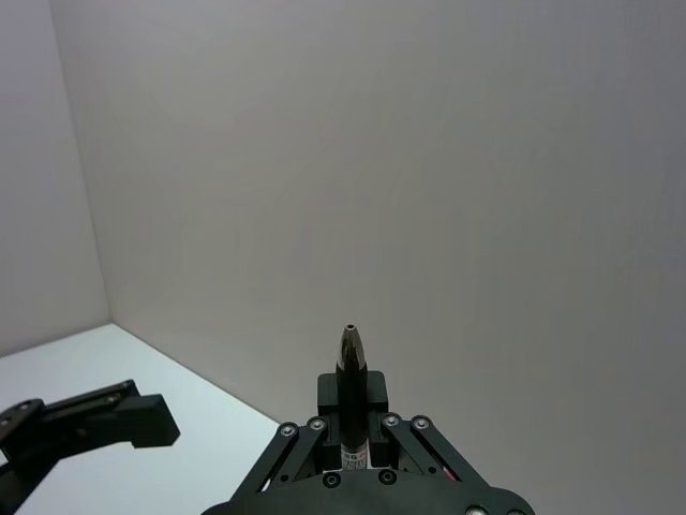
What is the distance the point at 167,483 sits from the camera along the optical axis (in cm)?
43.2

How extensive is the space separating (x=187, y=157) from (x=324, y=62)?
0.800 feet

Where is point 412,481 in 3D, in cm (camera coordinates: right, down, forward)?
(1.8, 5.6, 10.5)

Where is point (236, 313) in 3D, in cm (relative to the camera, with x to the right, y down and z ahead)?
(-13.1, 7.1, 53.4)

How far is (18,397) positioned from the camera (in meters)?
0.58

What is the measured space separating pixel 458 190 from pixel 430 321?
0.360ft

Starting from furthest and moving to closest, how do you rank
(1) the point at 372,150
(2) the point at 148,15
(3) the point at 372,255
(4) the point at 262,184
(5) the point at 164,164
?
(5) the point at 164,164 > (2) the point at 148,15 > (4) the point at 262,184 > (3) the point at 372,255 > (1) the point at 372,150

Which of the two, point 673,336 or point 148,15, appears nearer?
point 673,336

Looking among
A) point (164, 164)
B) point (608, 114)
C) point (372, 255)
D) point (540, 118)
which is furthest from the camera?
point (164, 164)

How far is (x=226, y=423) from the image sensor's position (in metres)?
0.52

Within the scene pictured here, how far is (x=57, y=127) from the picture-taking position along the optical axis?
0.66 meters

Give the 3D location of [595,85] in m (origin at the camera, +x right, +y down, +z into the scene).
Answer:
(0.141, -0.095, 0.231)

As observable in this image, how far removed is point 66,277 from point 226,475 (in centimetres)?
48.0

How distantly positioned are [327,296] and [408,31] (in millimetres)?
241

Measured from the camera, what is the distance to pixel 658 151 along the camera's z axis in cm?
22.0

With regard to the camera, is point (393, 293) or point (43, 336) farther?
point (43, 336)

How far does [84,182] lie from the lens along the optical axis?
71.0cm

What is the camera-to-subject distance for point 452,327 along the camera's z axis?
33.2 centimetres

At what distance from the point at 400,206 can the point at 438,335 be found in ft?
0.36

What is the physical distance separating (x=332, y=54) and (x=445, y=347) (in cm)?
25.4

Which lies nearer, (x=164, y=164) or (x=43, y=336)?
(x=164, y=164)

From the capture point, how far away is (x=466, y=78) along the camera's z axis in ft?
0.91

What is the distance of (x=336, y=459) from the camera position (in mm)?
137
